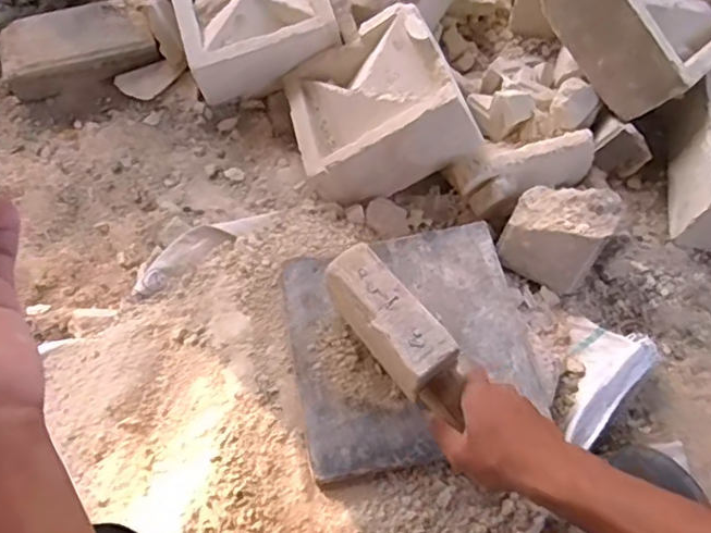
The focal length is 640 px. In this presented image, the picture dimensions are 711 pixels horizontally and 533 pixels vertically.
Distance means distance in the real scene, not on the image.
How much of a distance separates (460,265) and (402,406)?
0.575 ft

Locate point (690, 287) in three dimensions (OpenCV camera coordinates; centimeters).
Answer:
(40.9, 2.6, 79.9)

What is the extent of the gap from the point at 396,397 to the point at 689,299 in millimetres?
401

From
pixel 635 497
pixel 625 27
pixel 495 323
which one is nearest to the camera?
pixel 635 497

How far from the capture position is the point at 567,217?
0.736 metres

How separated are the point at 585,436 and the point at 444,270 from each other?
8.94 inches

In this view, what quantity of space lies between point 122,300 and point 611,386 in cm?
55.9

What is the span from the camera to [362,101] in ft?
2.594

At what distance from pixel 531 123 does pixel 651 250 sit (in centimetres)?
22.1

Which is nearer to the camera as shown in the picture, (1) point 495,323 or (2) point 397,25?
(1) point 495,323

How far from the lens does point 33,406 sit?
24.0 centimetres

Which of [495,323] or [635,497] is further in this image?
[495,323]

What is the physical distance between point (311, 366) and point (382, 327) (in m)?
0.125

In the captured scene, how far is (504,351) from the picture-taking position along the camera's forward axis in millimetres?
678

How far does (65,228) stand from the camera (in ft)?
2.690

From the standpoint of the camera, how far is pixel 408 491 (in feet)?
2.087

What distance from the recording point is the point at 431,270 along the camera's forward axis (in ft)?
2.366

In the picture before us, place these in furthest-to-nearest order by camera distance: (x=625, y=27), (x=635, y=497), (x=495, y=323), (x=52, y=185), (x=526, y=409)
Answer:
(x=52, y=185) > (x=625, y=27) > (x=495, y=323) > (x=526, y=409) > (x=635, y=497)

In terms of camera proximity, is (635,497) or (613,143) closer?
(635,497)

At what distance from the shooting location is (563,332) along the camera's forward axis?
2.493ft

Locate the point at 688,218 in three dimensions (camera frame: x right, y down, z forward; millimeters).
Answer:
(397, -58, 781)

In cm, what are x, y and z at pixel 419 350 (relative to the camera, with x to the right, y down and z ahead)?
(5.5, 7.3, 55.6)

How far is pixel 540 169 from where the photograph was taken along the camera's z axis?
2.616ft
